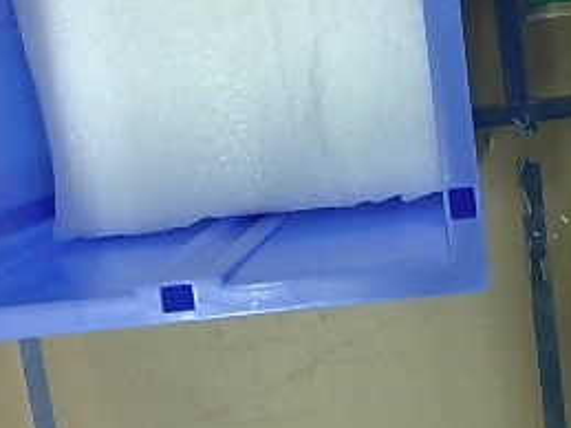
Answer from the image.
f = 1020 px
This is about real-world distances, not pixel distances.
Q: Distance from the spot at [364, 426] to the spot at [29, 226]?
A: 17.6 cm
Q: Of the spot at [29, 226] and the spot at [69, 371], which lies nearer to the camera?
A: The spot at [29, 226]
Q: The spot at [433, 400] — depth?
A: 47.6 cm
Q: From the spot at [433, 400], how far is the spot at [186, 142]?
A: 16.8 cm
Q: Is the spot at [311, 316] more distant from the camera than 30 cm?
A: Yes
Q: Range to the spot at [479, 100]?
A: 45.1 cm
